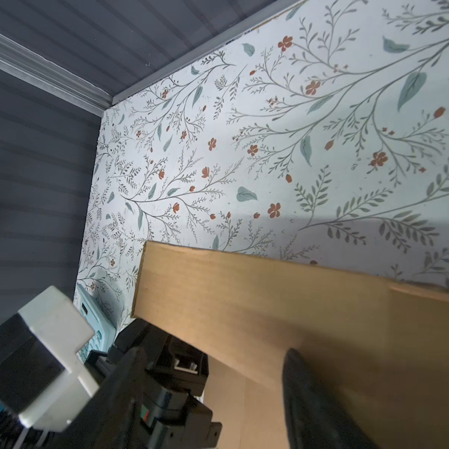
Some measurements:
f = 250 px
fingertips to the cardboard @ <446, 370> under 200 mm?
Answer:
Yes.
